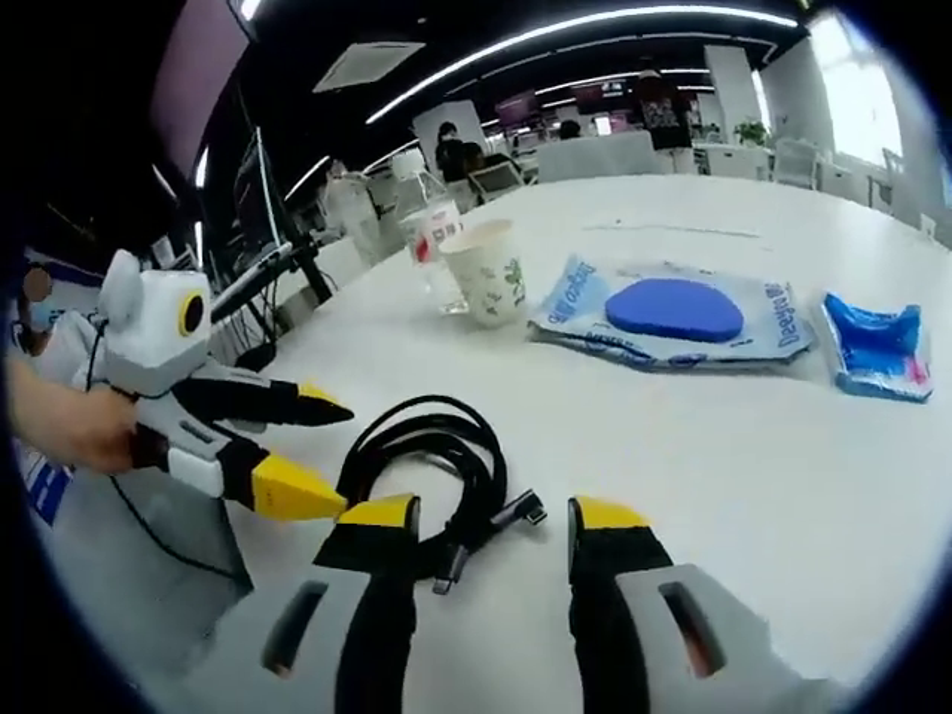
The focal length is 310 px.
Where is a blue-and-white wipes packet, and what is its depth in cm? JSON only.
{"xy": [592, 281], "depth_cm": 26.8}
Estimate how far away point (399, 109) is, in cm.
398.0
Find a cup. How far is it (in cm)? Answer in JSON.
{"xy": [481, 256], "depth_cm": 23.1}
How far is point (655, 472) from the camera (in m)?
0.130
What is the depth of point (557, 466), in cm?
15.3
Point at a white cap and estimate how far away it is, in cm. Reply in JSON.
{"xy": [408, 164], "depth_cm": 24.5}
